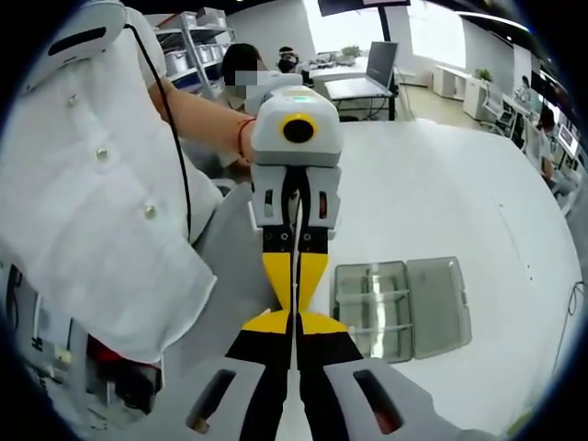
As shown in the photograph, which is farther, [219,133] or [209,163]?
[209,163]

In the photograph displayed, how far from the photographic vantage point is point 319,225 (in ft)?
0.500

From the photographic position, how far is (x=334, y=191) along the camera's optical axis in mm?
163

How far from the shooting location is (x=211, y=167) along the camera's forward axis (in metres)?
0.999

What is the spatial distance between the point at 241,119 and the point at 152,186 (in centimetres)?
14.7

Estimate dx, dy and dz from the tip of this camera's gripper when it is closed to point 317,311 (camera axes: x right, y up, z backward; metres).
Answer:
(0.034, -0.083, -0.173)

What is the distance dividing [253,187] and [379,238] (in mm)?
284

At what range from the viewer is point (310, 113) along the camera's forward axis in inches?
4.64

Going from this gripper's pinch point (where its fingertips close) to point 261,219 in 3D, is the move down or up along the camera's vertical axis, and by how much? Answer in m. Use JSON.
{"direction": "up", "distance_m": 0.066}

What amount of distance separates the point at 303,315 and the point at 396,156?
555mm

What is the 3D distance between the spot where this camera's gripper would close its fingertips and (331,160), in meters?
0.125

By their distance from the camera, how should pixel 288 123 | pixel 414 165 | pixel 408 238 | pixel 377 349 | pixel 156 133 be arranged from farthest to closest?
1. pixel 414 165
2. pixel 408 238
3. pixel 377 349
4. pixel 156 133
5. pixel 288 123

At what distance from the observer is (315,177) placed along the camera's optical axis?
167mm

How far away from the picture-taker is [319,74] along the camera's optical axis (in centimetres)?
159.9

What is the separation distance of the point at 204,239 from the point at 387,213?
1.169 ft

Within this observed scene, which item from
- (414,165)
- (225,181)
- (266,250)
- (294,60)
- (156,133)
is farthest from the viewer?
(294,60)

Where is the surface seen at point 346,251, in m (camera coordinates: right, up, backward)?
(0.098, -0.050, -0.357)

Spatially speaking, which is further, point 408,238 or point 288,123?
point 408,238

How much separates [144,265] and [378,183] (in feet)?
1.595

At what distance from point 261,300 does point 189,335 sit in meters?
0.136

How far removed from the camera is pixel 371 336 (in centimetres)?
25.1

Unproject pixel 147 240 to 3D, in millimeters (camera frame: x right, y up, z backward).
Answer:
(-146, -15, -152)

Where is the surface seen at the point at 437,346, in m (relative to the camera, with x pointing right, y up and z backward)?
(0.214, -0.182, -0.187)

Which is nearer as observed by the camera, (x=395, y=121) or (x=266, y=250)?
(x=266, y=250)

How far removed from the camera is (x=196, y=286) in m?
0.208

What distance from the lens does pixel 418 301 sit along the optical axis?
24.1cm

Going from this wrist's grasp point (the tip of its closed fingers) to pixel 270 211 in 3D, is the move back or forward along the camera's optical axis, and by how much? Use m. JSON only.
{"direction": "forward", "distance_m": 0.029}
